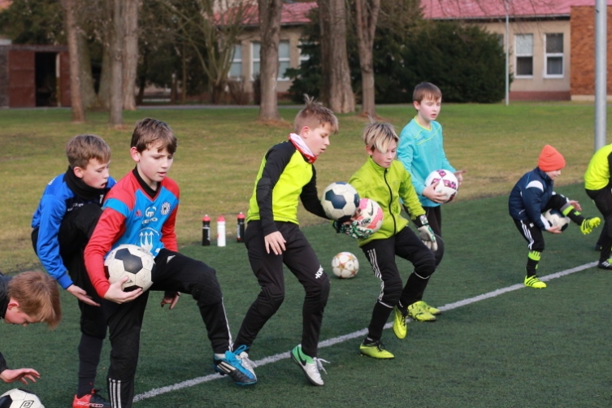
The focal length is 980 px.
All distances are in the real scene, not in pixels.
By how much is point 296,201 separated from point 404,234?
1.26m

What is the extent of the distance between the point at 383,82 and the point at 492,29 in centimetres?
922

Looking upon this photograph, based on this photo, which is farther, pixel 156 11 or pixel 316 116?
pixel 156 11

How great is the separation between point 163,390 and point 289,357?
1232 mm

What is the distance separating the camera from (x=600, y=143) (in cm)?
1953

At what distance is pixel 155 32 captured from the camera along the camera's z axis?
53233 millimetres

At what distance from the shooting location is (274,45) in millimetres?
35682

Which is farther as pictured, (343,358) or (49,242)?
(343,358)

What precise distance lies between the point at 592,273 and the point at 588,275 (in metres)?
0.16

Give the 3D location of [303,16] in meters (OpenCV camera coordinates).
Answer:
(-0.15, -11.07, 58.22)

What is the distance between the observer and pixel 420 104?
9.06 meters

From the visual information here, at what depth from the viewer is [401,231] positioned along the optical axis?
25.0 feet

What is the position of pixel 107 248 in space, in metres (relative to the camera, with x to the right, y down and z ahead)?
(-1.13, 0.25, 5.55)

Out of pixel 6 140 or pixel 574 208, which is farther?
pixel 6 140

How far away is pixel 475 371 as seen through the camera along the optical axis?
7224 millimetres

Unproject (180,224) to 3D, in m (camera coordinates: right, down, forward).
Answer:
(-1.93, 0.32, 15.01)

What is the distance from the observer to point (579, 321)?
8732 mm

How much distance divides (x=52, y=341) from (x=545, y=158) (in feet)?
17.2

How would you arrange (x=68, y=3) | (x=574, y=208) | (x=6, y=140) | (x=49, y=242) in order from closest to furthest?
(x=49, y=242), (x=574, y=208), (x=6, y=140), (x=68, y=3)

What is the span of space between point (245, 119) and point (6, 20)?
1834 centimetres

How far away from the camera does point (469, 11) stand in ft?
187

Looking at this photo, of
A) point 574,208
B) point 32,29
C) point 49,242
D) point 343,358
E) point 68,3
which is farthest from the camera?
point 32,29

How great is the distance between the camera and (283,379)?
708 centimetres
